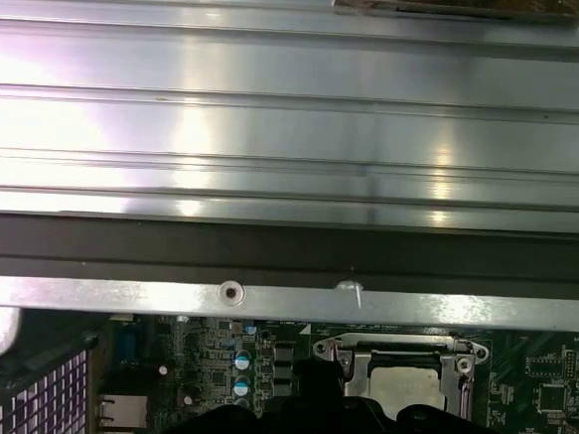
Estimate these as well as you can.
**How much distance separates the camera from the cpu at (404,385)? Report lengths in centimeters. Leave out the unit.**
22.1

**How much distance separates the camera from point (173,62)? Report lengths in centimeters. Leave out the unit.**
25.2

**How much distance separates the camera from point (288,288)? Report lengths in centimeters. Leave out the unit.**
7.8

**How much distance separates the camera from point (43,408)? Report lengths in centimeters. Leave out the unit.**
15.8

